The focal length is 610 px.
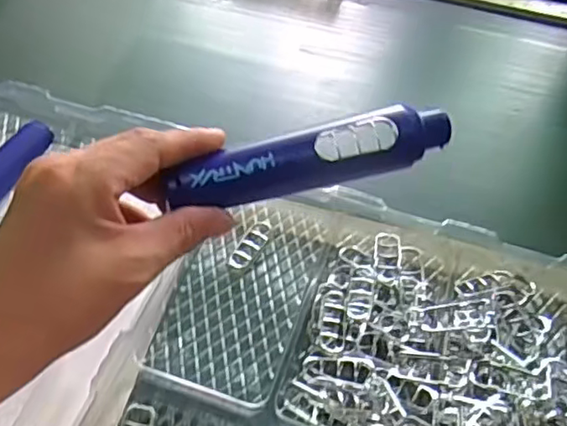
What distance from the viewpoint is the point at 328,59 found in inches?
28.26

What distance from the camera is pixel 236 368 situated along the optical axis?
0.45 metres

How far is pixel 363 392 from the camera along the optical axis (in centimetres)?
42.5

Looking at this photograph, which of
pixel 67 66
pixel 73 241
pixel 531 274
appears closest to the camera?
pixel 73 241

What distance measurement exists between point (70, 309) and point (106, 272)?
0.02 metres

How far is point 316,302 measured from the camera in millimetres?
472

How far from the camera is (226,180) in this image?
320 millimetres

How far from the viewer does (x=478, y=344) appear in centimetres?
44.9

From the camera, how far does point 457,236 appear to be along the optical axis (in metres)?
0.52

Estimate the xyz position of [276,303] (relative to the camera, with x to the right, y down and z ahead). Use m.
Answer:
(-0.006, 0.072, 0.484)

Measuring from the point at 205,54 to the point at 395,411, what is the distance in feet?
1.51

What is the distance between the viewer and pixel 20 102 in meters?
0.59

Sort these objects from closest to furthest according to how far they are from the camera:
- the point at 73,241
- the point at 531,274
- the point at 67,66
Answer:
the point at 73,241, the point at 531,274, the point at 67,66

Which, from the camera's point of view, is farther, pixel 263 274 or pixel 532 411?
pixel 263 274

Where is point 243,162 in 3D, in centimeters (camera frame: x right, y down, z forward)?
(-2.1, -2.7, 32.4)

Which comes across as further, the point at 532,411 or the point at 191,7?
the point at 191,7

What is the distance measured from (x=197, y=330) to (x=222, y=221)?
168 mm

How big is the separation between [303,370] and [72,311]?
215 mm

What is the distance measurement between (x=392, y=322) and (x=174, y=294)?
0.17m

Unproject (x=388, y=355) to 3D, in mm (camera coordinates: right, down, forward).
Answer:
(77, 104, 444)

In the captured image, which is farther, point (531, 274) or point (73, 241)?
point (531, 274)

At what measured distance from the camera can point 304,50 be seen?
2.369 ft
